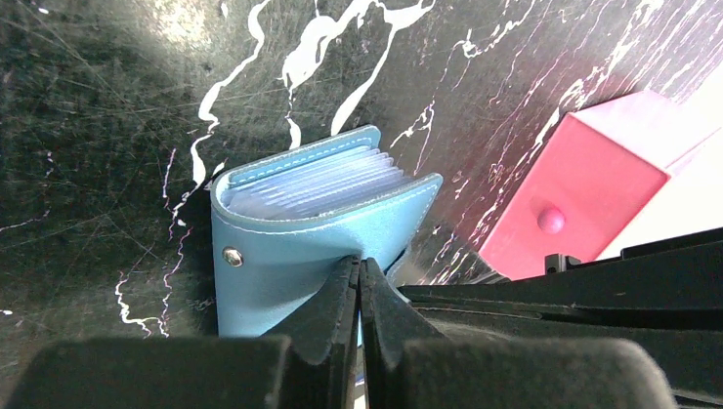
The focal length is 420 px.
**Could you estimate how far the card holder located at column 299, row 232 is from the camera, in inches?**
4.7in

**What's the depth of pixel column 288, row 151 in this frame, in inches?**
5.2in

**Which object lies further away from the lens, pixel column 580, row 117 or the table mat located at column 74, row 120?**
pixel column 580, row 117

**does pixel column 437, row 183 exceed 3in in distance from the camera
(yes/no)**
yes

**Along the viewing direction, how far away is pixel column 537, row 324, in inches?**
5.9in

